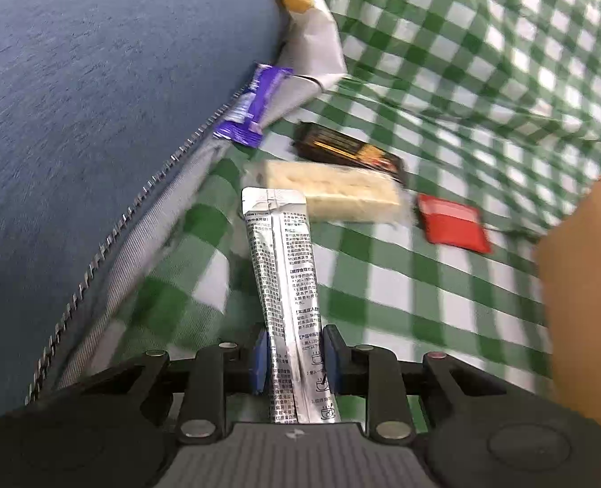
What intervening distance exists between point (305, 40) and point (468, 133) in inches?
11.00

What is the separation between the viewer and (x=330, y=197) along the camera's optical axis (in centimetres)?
23.4

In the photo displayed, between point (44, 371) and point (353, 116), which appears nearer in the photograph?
point (44, 371)

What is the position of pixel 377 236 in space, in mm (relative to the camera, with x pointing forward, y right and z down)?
(258, 60, -6)

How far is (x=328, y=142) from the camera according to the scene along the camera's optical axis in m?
0.30

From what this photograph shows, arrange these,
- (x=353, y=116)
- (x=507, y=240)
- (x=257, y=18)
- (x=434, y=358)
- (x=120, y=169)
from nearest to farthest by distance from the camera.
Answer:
1. (x=434, y=358)
2. (x=120, y=169)
3. (x=257, y=18)
4. (x=507, y=240)
5. (x=353, y=116)

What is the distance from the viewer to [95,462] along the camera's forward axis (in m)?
0.04

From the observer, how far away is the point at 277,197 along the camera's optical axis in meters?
0.18

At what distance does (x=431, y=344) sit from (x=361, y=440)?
0.557ft

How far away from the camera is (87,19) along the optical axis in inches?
3.69

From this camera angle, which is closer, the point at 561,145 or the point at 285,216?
the point at 285,216

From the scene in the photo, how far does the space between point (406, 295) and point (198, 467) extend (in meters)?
0.20

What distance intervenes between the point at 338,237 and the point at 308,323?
0.11 meters

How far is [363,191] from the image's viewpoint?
246 mm

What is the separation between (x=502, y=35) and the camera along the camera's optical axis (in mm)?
343

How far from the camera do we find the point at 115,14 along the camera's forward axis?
10.7cm

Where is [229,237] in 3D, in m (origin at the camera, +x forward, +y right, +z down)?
(0.193, -0.042, -0.004)

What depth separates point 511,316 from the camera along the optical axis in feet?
0.81

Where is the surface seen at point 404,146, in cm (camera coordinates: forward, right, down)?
(35.4, 11.8, -11.1)

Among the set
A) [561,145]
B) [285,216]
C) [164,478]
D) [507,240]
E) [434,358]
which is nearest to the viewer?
[164,478]

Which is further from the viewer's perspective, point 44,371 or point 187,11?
point 187,11

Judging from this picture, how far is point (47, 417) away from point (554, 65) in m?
0.64

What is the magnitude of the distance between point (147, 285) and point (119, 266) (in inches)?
1.15
